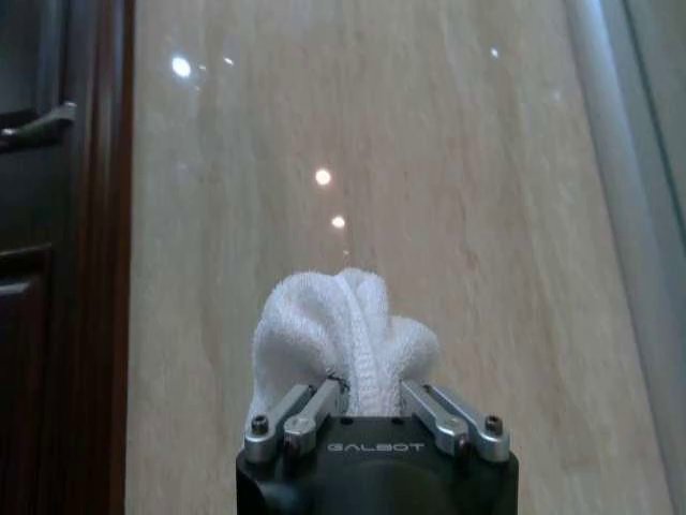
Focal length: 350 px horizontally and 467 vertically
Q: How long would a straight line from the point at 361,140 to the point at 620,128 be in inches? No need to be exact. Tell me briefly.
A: Straight line: 11 inches.
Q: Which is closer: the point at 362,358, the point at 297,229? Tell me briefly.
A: The point at 362,358 sits closer.
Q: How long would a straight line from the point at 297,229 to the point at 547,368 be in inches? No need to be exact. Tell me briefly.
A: Estimated: 11 inches.
